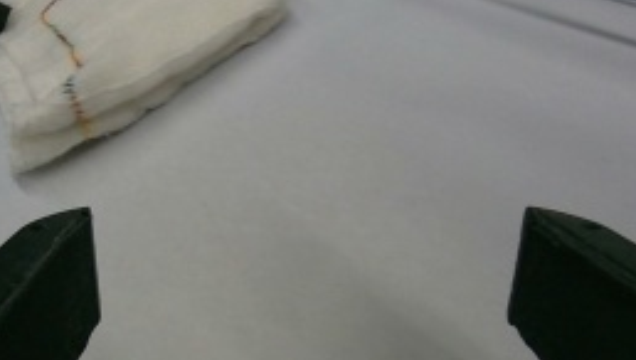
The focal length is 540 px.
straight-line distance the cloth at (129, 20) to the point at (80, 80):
48 millimetres.
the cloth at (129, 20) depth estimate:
244 millimetres.
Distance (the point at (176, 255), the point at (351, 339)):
65 millimetres.
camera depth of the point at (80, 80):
210 millimetres.
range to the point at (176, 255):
175 millimetres.
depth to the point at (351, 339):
149 millimetres.
